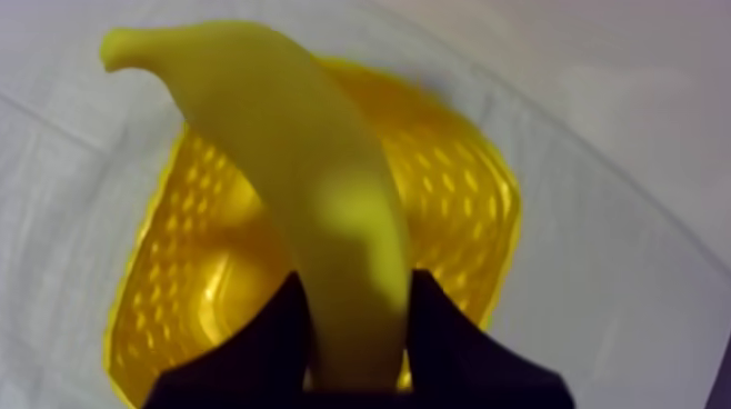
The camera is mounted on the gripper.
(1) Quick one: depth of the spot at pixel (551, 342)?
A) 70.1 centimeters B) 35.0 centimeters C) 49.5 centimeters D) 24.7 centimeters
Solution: B) 35.0 centimeters
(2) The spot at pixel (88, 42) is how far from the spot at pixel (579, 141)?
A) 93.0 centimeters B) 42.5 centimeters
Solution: B) 42.5 centimeters
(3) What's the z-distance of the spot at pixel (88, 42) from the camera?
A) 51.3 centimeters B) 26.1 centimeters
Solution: B) 26.1 centimeters
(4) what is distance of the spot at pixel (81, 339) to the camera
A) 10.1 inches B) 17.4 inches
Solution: A) 10.1 inches
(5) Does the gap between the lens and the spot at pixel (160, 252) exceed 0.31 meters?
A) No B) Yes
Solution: A) No
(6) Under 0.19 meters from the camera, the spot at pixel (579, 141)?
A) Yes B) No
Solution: B) No
